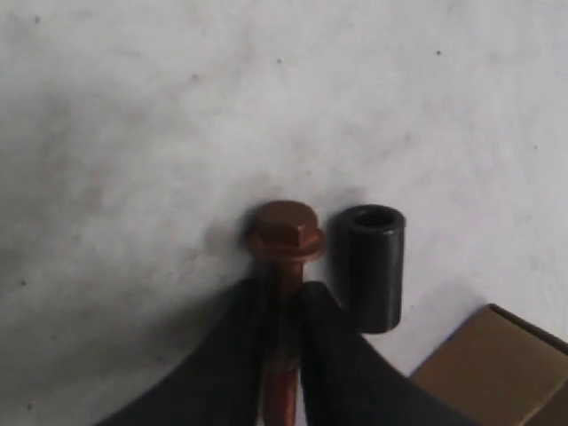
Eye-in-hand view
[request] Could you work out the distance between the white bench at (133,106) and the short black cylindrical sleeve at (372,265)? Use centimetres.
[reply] approx. 6.6 cm
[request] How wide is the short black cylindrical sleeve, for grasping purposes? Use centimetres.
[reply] approx. 1.6 cm
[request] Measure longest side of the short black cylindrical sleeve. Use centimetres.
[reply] approx. 3.4 cm
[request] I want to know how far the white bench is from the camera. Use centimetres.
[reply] approx. 8.6 cm
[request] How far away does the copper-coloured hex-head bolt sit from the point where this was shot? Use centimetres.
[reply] approx. 10.0 cm
